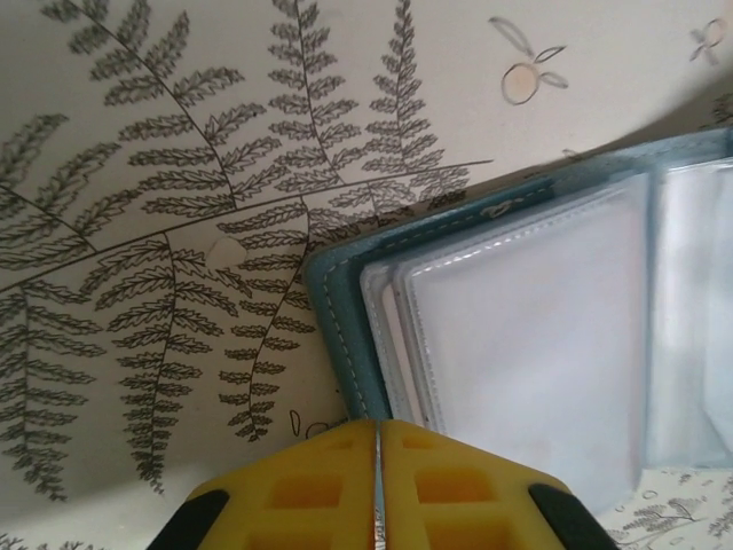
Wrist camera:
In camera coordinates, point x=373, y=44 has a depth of 8.0 cm.
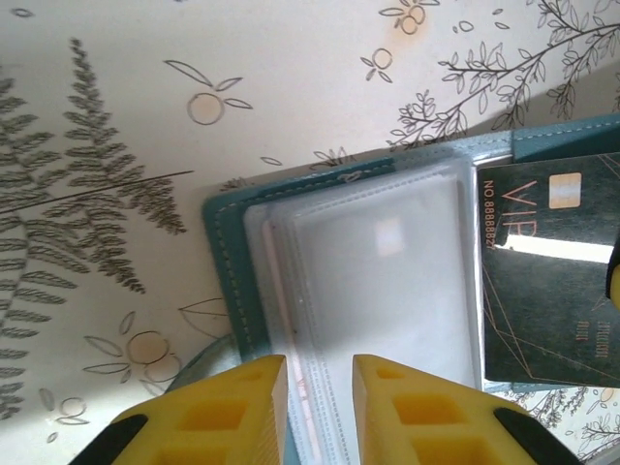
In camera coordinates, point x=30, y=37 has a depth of 8.1 cm.
